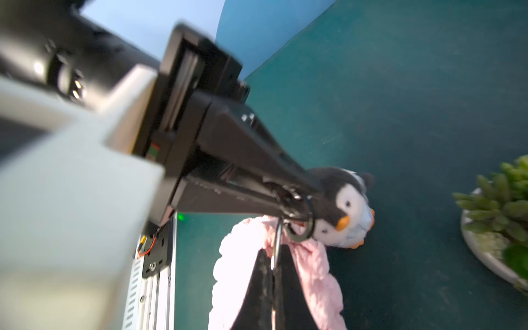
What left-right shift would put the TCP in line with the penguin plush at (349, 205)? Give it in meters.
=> 0.060m to the right
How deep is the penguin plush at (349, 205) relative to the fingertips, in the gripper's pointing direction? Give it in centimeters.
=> 4.0cm
